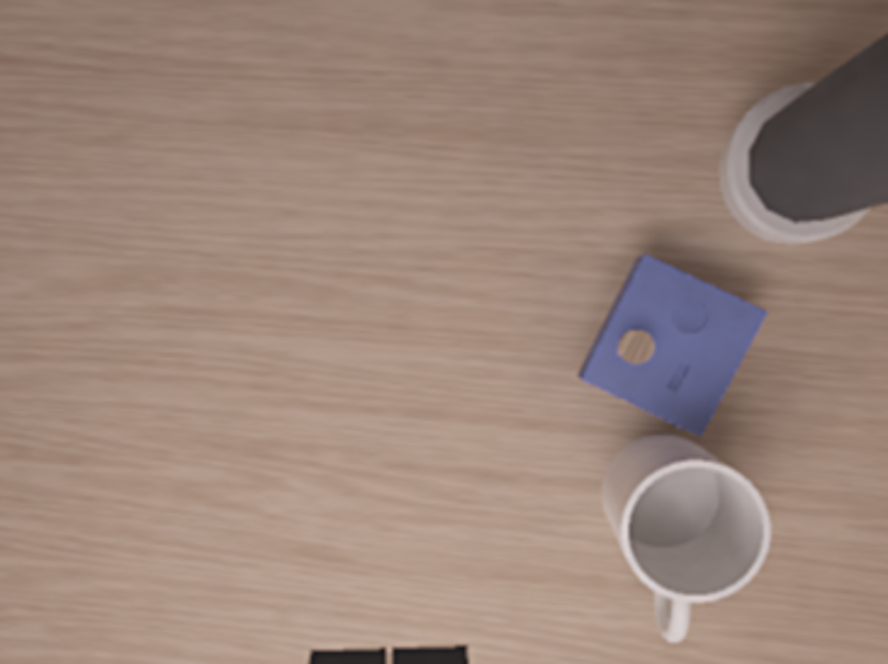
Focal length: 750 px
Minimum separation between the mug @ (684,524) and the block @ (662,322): 6 millimeters
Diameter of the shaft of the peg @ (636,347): 20 millimeters
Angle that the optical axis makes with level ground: 85 degrees
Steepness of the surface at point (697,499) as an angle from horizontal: 0 degrees
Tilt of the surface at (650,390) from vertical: 90 degrees
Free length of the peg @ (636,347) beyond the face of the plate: 9 millimeters
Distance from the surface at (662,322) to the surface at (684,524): 132 millimeters
